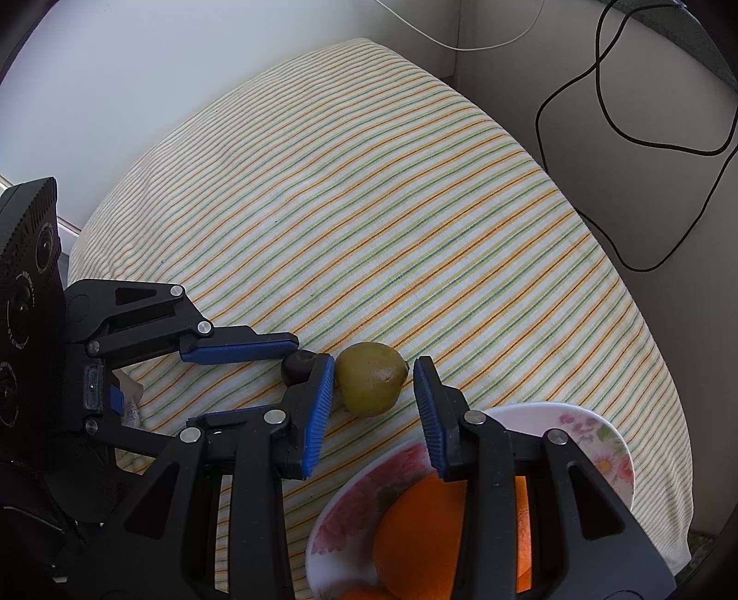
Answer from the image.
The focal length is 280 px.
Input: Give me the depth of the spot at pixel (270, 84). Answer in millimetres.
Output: 216 mm.
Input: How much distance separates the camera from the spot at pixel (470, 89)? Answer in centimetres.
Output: Maybe 35.2 cm.
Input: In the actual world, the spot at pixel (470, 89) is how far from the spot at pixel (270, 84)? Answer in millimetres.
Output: Looks like 317 mm.
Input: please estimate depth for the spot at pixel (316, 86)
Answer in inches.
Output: 8.1 in.
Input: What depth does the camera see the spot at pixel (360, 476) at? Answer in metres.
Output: 0.096 m or so.
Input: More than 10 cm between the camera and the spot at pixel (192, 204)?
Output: yes
